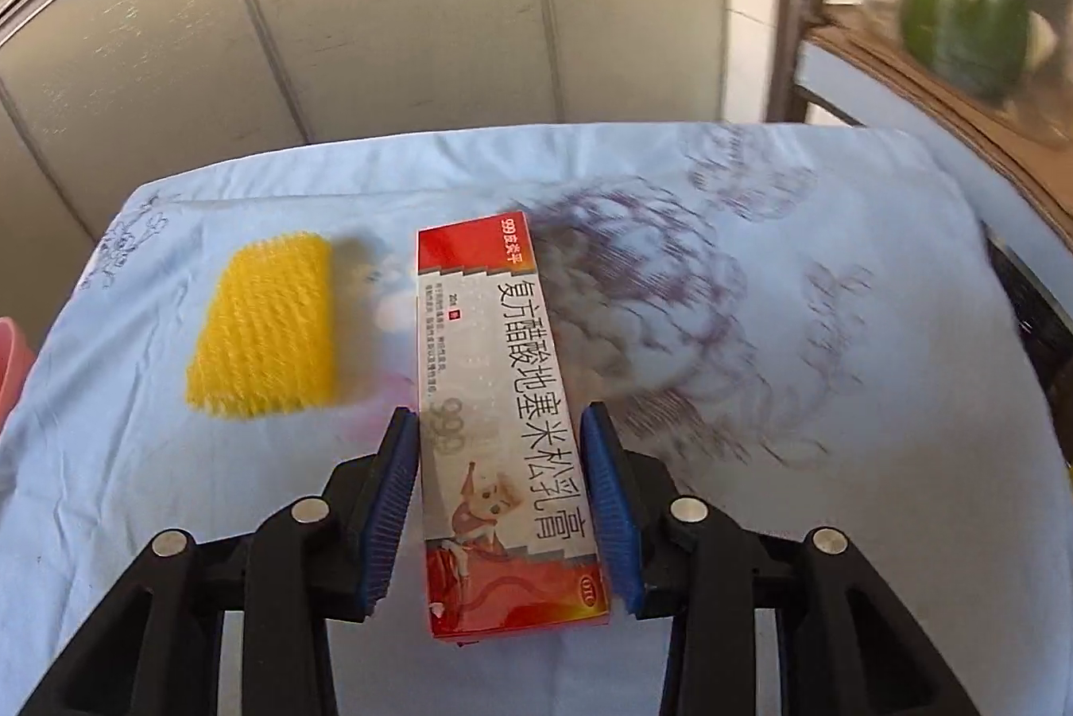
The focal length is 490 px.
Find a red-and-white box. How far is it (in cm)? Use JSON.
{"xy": [512, 554], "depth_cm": 9.6}
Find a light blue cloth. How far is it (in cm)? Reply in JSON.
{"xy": [785, 310], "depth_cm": 15.4}
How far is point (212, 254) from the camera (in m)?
0.23
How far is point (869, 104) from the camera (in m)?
0.22
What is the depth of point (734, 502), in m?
0.12
